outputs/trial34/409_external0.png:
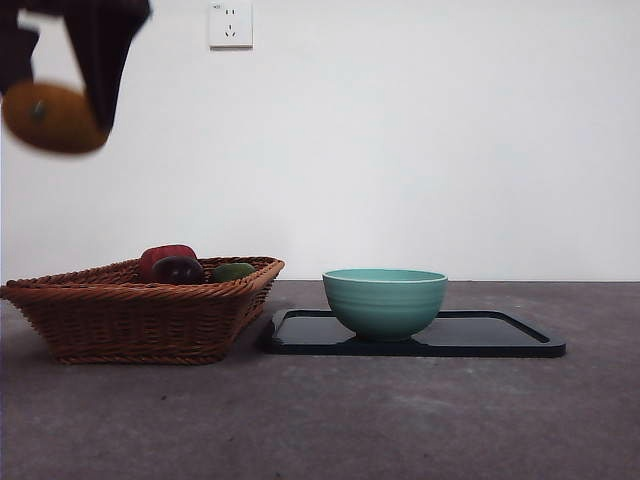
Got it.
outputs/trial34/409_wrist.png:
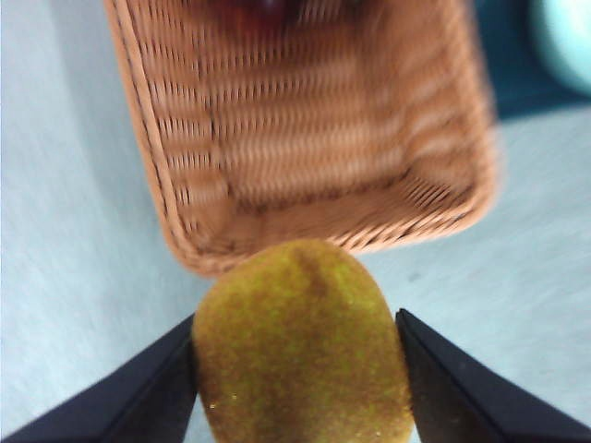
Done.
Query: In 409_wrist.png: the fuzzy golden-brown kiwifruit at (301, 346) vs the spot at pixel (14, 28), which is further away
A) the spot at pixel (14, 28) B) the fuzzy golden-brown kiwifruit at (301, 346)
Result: A) the spot at pixel (14, 28)
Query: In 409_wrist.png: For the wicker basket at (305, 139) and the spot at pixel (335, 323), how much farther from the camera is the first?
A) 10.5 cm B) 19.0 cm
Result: B) 19.0 cm
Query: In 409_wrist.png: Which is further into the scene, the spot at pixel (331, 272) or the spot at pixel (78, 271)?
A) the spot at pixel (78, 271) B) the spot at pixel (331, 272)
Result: A) the spot at pixel (78, 271)
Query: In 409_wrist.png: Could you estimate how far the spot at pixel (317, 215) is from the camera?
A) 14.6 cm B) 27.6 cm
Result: B) 27.6 cm
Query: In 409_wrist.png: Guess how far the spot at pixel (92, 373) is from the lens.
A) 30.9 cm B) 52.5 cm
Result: A) 30.9 cm
